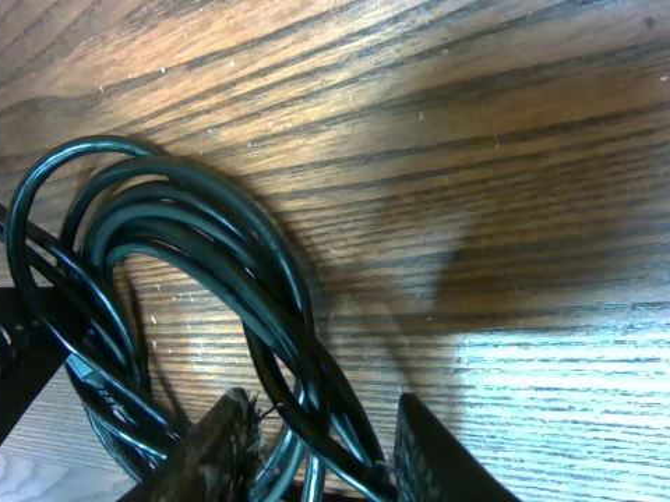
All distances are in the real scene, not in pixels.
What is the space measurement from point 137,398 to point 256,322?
69 millimetres

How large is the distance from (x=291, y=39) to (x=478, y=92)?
0.137ft

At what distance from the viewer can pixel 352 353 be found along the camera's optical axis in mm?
123

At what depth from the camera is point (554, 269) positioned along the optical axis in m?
0.09

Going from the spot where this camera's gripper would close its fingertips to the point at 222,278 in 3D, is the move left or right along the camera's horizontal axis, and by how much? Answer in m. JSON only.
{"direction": "left", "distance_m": 0.029}

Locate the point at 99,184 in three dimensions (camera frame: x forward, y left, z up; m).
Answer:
(0.133, 0.070, 0.020)

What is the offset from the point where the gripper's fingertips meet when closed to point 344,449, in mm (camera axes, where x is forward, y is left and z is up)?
(18, -3, -15)

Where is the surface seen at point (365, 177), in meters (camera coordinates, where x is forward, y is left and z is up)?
(0.103, -0.007, 0.017)

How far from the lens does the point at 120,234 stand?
5.36 inches

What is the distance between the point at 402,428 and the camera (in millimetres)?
85

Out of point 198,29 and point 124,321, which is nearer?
point 198,29

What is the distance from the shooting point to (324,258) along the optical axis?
0.378 feet

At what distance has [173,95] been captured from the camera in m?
0.12

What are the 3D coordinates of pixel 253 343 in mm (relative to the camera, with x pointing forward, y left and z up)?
(123, 22, -25)

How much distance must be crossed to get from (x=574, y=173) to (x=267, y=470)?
11.9 centimetres

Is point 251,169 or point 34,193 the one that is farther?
point 34,193

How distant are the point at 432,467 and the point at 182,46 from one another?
10.6cm

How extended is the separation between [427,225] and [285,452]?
0.268ft

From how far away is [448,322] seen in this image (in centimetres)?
10.7

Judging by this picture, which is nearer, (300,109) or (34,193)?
(300,109)

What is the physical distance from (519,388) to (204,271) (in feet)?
0.28

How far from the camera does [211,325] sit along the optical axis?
0.468 ft

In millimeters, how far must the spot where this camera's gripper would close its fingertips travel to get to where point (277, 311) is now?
29

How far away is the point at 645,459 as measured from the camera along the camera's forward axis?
10.0 centimetres

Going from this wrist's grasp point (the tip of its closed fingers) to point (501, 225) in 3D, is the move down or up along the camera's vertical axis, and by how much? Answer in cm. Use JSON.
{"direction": "up", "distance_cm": 4.0}
